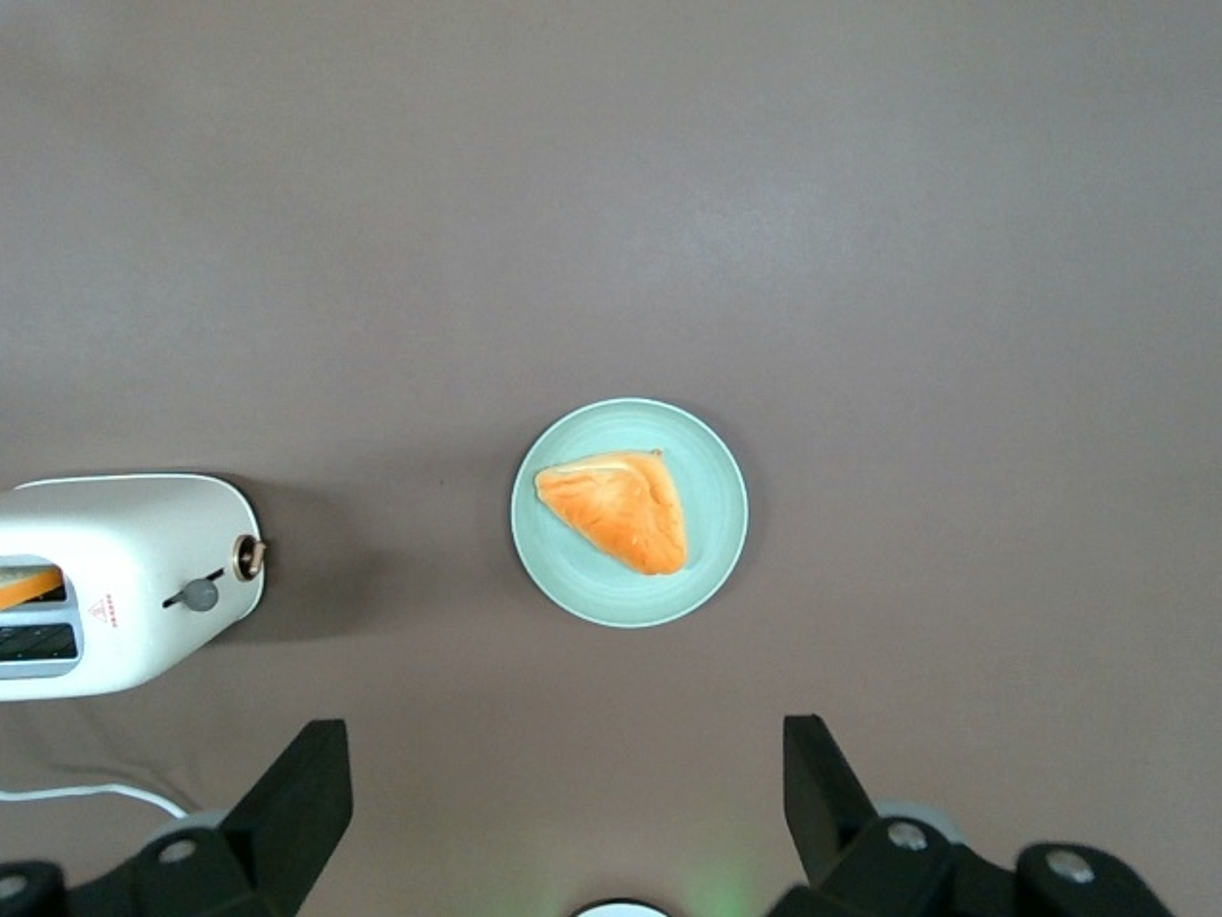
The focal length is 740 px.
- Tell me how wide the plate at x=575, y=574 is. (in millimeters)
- Approximately 202 millimeters.
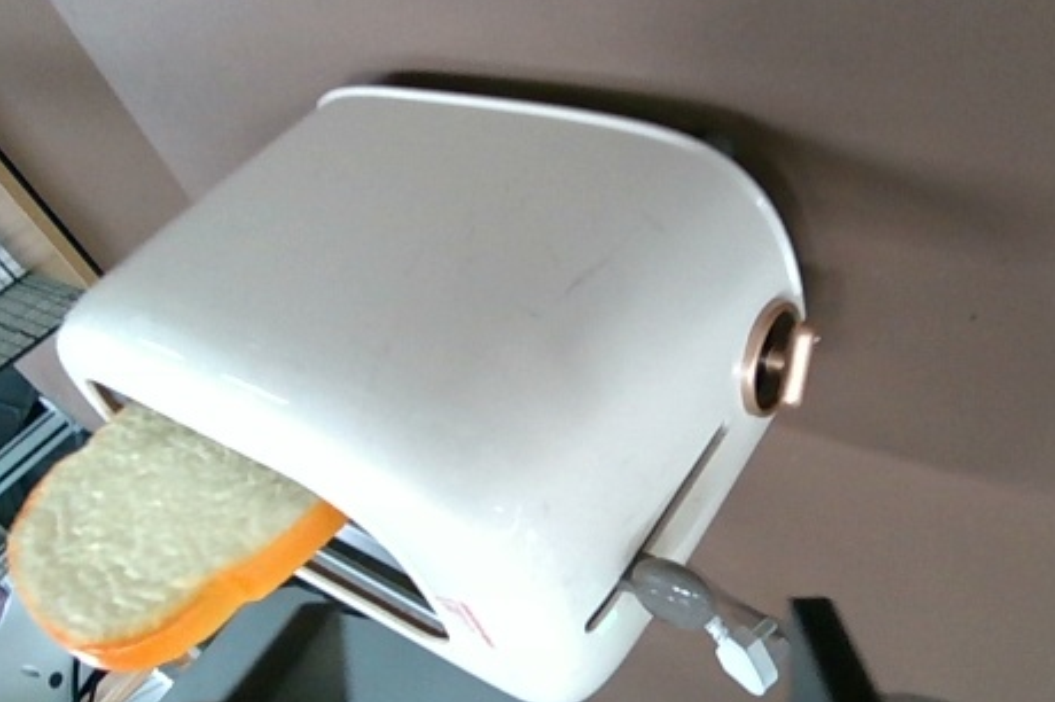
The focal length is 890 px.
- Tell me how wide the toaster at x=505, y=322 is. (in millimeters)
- Approximately 213 millimeters.
